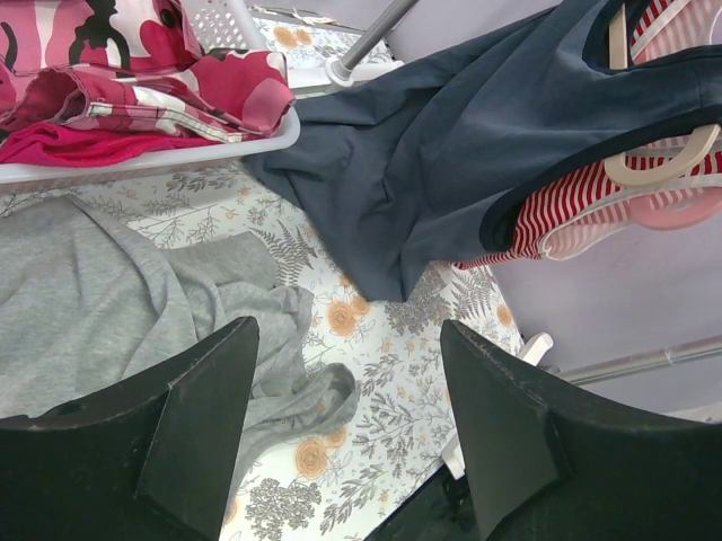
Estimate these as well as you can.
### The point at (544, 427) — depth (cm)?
7.1 centimetres

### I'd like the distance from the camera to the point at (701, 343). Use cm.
49.8 centimetres

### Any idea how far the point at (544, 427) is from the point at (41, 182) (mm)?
434 millimetres

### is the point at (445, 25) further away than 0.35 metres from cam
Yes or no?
Yes

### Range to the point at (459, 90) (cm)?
59.4 centimetres

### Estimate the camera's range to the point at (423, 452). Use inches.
22.8 inches

